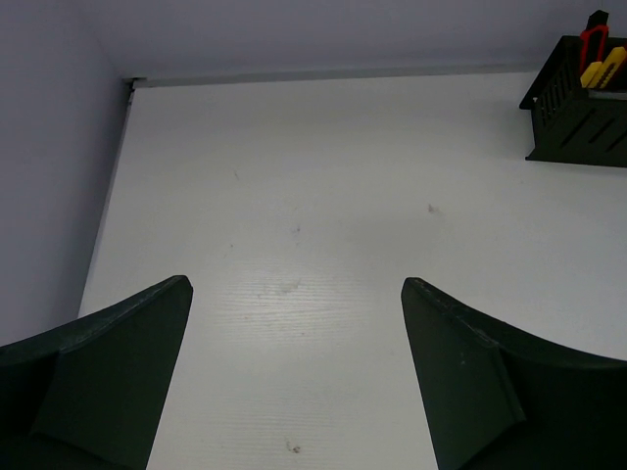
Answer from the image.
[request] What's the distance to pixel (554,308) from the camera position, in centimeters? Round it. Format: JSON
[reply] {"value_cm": 48}
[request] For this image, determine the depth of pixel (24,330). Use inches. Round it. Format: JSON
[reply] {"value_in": 18}
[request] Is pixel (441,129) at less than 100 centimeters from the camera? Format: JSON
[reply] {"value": true}
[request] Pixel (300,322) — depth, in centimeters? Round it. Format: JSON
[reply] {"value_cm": 49}
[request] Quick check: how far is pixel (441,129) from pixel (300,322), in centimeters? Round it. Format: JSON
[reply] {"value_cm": 37}
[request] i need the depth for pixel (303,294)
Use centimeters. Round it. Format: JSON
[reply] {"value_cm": 50}
